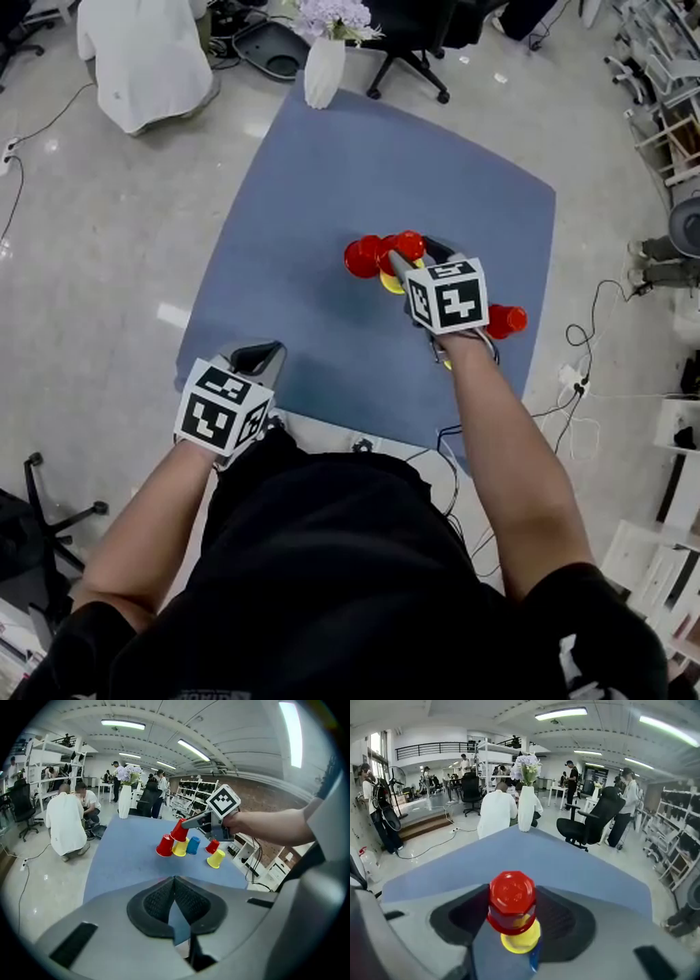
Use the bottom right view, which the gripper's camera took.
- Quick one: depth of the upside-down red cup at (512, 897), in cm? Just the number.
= 9.1
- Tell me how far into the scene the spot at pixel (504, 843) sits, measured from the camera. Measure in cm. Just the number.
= 41.2
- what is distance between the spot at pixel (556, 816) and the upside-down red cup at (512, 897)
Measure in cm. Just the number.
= 322.3
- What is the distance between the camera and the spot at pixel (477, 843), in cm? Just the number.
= 39.1
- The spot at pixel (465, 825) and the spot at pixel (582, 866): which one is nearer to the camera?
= spot at pixel (582, 866)
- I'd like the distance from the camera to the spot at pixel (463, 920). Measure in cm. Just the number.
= 5.5
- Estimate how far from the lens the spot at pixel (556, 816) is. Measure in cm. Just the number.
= 305.4
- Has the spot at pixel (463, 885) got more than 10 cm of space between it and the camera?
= Yes
